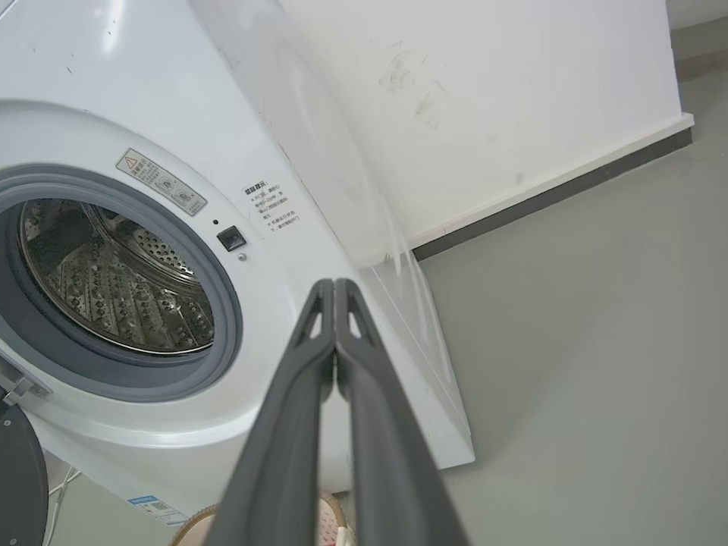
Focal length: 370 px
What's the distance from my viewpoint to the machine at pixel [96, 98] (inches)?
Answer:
10.9 inches from the camera.
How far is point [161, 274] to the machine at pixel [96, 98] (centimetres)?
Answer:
They're about 66.0 centimetres apart.
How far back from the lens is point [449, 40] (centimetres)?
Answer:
79.3 centimetres from the camera.
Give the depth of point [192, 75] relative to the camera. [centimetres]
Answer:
Maybe 27.1 centimetres.
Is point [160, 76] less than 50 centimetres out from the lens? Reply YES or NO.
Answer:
YES
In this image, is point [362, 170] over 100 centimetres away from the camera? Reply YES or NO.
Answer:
NO
